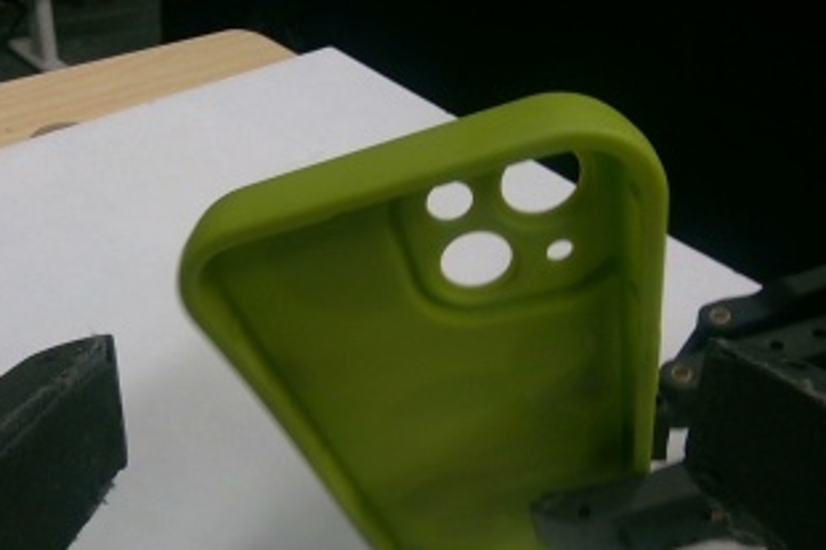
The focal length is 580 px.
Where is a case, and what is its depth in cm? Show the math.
Pixel: (452, 360)
Endpoints: (280, 424), (660, 304)
Span in pixels = √((660 − 280)² + (424 − 304)²) = 398 px
Real span ≈ 7.5 cm
Distance = focal length × real span / span in pixels = 580 × 7.5 / 398 = 10.9 cm
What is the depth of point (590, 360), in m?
0.112
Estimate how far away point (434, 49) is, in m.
1.035
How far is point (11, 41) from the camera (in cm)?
164.2
